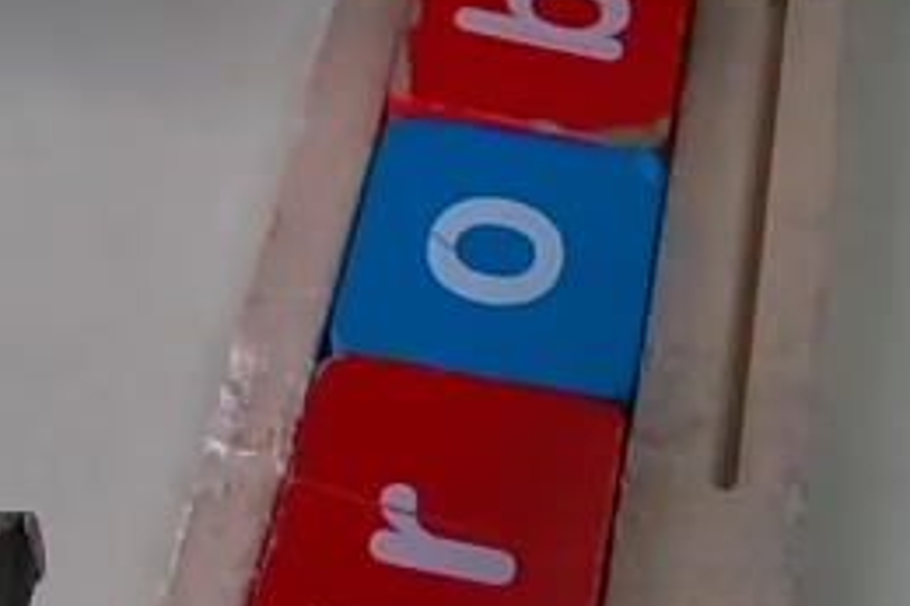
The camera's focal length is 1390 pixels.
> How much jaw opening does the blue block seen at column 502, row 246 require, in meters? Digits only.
0.030
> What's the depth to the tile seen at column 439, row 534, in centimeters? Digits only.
12.7
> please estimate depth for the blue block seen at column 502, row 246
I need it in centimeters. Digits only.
14.1
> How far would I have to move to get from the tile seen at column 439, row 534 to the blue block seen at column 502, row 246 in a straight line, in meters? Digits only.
0.032
